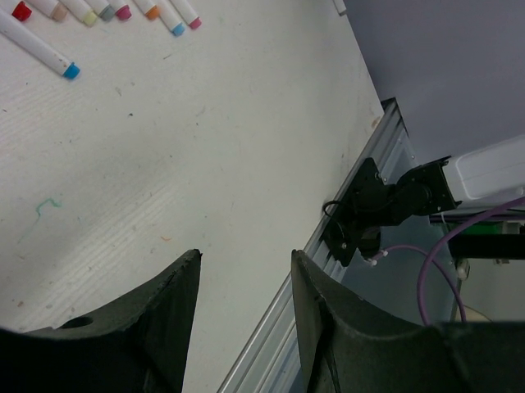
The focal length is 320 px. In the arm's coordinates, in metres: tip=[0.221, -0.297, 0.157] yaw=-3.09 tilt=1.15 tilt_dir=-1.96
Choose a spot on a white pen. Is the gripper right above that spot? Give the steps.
White pen: at (57, 60)
Going straight down, the gripper lands at: (124, 247)
Offset right in the picture ≈ -0.058 m
Offset up in the picture ≈ 0.133 m
Picture right, in the arm's axes = (cos(yaw), sin(yaw)) = (cos(-3.09), sin(-3.09)) = (-0.999, -0.052)
Picture up, in the arm's axes = (-sin(yaw), cos(yaw)) = (0.052, -0.999)
Move = offset right · picture right + offset up · picture up = -0.058 · (-0.999, -0.052) + 0.133 · (0.052, -0.999) = (0.065, -0.130) m
Goal = tip + move = (0.221, -0.297) + (0.065, -0.130) = (0.286, -0.427) m
Length of the move = √(0.065² + (-0.130)²) = 0.145 m
Lined up (within 0.02 m)? 0.145 ≥ 0.02, so no
